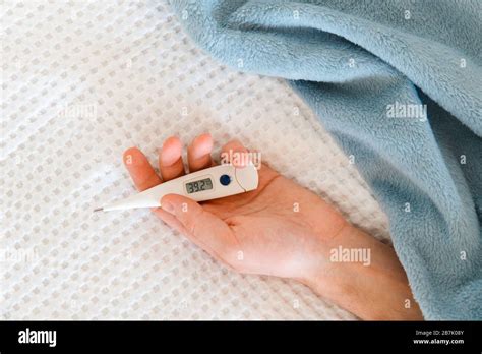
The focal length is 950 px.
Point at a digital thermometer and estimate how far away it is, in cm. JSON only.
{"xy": [194, 186], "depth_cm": 70.6}
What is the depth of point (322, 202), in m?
0.72
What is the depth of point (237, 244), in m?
0.69
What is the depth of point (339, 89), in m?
0.72
